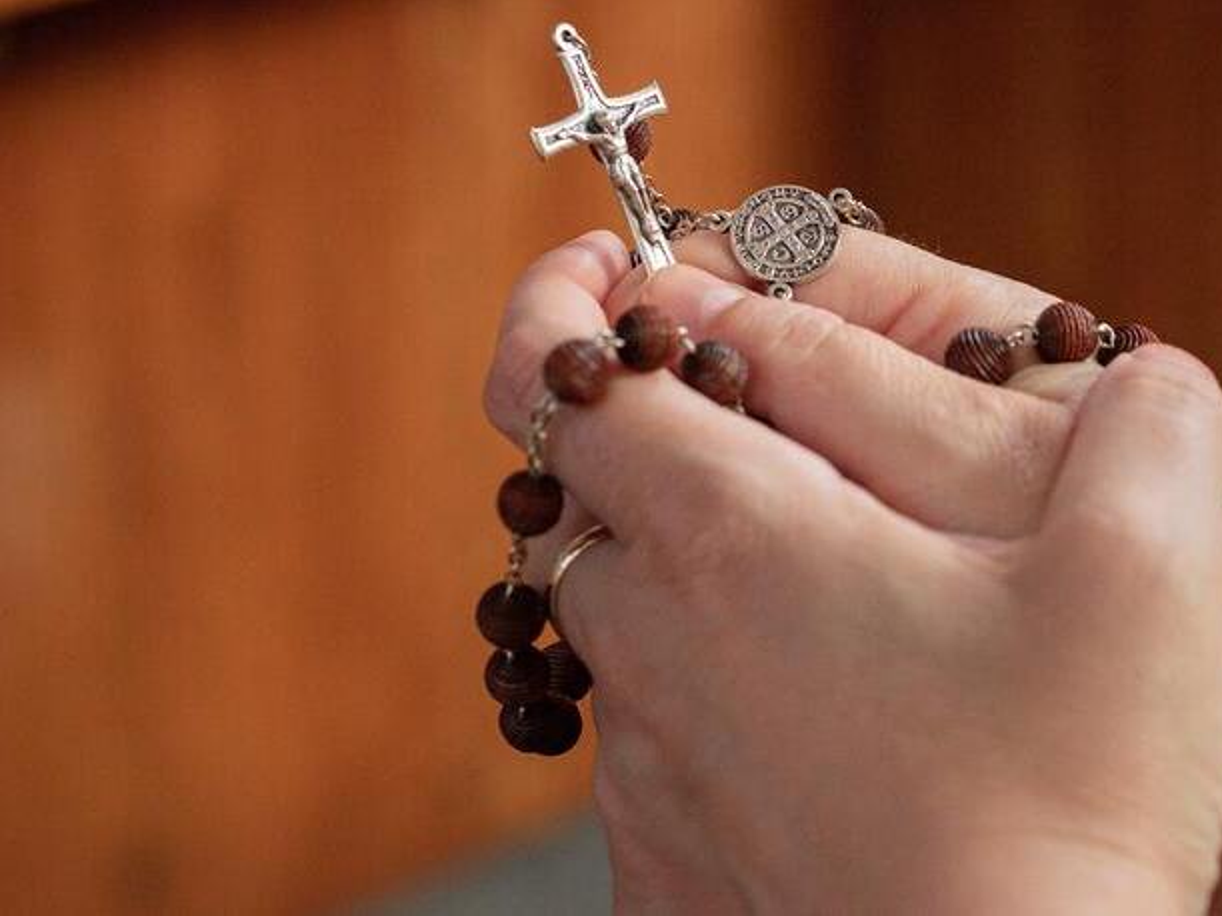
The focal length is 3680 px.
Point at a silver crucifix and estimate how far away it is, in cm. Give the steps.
Pixel: (609, 143)
Edge pixels: (559, 25), (663, 267)
Size in pixels = √((663 - 559)² + (267 - 25)²) = 263 px
True size ≈ 3.9 cm
Distance from the camera = focal length × true size / size in pixels = 3680 × 3.9 / 263 = 54.6 cm
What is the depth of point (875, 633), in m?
0.47
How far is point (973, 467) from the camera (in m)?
0.50
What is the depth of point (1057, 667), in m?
0.46
